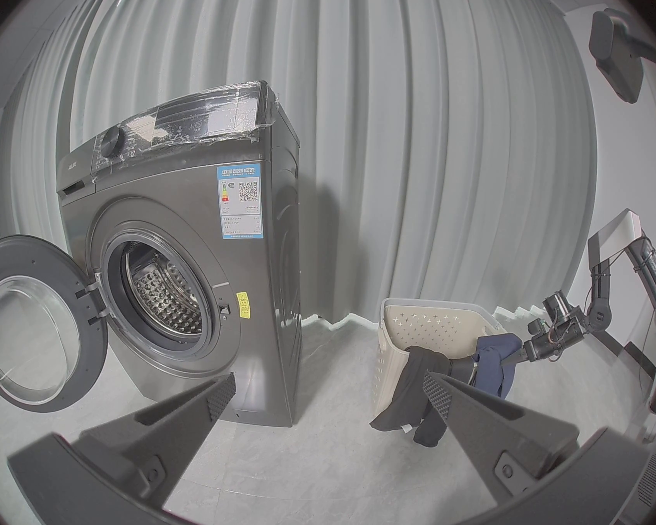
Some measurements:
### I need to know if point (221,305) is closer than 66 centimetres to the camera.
yes

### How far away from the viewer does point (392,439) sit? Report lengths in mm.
477 millimetres

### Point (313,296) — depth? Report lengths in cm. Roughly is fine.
101 centimetres

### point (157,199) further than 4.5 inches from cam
yes

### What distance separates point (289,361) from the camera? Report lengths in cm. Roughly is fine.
49 centimetres

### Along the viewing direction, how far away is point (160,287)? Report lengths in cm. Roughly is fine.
57 centimetres

